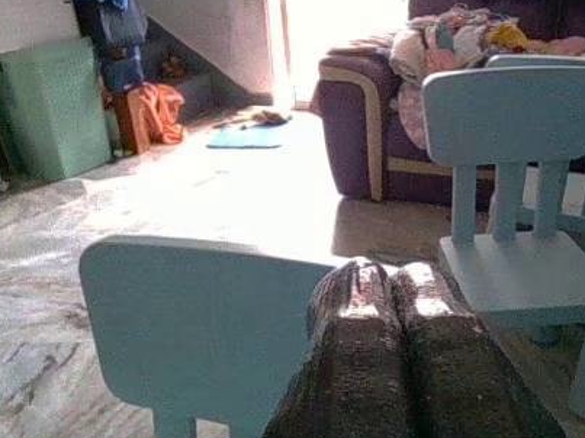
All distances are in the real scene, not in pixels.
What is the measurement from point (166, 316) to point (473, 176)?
813mm

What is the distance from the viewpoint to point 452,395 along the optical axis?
0.207 ft

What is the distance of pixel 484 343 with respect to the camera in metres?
0.071

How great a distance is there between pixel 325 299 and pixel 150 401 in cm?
61.8

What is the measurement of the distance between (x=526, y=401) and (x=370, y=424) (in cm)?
2.0

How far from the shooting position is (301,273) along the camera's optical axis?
21.29 inches

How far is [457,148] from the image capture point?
3.899 feet

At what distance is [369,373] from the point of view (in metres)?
0.063

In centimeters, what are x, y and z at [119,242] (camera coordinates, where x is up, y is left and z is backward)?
(-2.5, 17.2, -60.5)

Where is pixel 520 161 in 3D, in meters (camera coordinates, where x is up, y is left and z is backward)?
(0.119, -0.474, -1.202)

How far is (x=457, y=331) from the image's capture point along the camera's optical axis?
0.072 meters

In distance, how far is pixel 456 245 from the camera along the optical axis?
4.118 ft

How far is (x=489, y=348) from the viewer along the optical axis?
0.232ft

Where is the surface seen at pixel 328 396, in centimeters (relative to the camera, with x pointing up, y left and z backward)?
(-1.9, -0.4, -6.1)

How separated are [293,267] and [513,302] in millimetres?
665

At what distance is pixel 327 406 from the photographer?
6.0 cm

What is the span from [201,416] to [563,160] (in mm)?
959
